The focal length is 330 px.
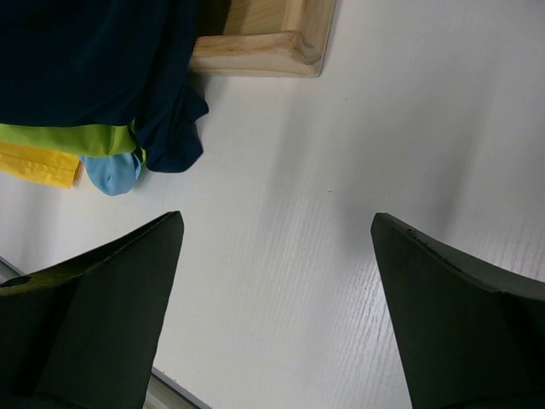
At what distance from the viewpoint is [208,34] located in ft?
1.11

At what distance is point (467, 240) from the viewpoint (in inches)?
9.14

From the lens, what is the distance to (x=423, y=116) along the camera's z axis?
0.25 meters

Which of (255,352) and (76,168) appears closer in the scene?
(255,352)

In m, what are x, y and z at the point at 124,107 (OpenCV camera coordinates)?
(-0.116, -0.078, 0.272)

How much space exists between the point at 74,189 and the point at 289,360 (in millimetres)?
364

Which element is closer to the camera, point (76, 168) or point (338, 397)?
point (338, 397)

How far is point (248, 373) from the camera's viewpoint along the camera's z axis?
308mm

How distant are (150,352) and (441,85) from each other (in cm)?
24.6

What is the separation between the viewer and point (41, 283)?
7.2cm

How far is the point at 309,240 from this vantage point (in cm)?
28.6

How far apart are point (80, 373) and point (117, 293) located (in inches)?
0.83

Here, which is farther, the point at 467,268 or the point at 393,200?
the point at 393,200

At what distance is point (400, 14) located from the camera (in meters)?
0.26

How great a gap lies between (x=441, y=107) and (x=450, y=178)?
2.00 inches

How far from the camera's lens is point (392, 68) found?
26.0cm

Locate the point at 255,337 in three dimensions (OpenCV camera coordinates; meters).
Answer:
(-0.014, 0.118, 0.306)
